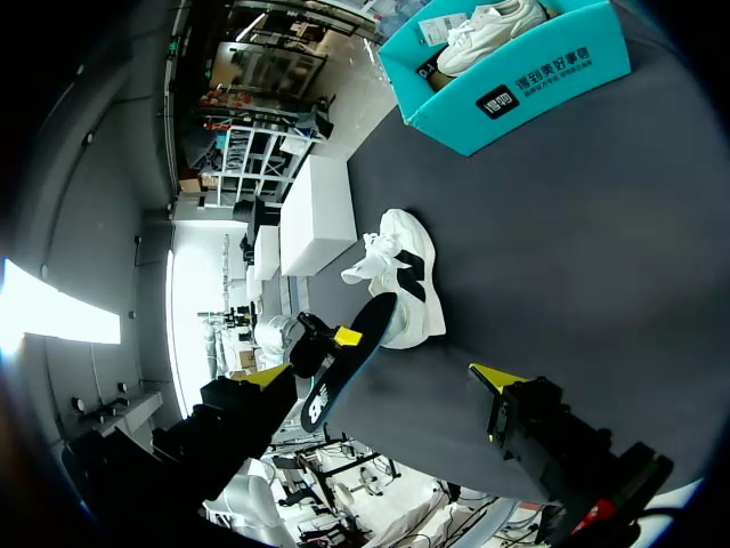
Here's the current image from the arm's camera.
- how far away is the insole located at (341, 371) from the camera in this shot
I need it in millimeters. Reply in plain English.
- Maybe 328 mm.
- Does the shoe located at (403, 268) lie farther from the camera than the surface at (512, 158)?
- yes
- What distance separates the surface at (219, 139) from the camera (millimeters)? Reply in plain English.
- 2347 mm from the camera.
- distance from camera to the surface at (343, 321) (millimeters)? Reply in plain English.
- Depth: 783 mm.
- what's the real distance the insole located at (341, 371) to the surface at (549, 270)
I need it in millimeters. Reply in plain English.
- It comes to 337 mm.
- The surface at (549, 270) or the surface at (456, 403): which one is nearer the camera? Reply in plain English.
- The surface at (549, 270) is closer.
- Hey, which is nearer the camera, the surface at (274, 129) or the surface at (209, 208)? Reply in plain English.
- The nearer one is the surface at (274, 129).
